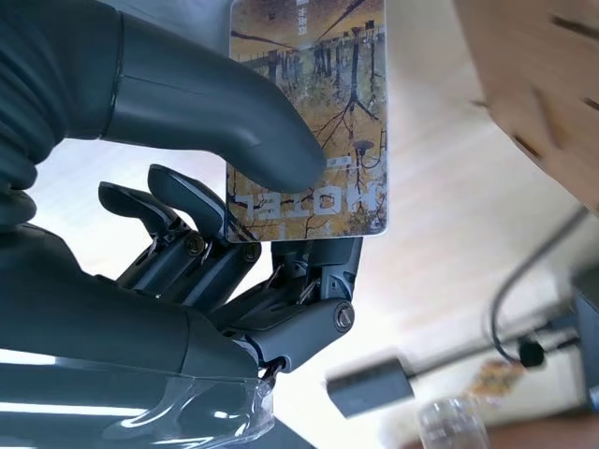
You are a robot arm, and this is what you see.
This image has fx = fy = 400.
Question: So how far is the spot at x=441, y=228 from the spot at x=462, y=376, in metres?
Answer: 0.195 m

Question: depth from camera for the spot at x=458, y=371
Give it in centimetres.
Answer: 38.0 cm

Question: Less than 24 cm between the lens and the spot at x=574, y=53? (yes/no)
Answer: yes

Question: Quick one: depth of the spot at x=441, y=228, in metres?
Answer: 0.275 m

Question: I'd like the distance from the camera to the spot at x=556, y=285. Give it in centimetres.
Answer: 32.1 cm

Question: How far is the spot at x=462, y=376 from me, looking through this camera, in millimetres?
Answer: 387 mm

